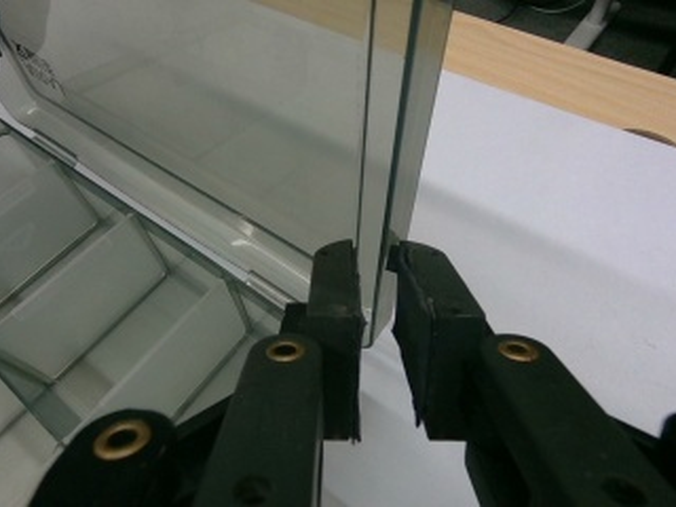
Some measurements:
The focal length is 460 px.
Of the surface at [455, 313] and the surface at [110, 186], the camera is farther from the surface at [110, 186].
Judging by eye, the surface at [674, 55] is 83.2 cm from the camera.
Looking at the surface at [554, 119] and the surface at [622, 343], the camera sits closer to the surface at [622, 343].
In this image, the depth of the surface at [45, 216] is roughly 19.3 cm.
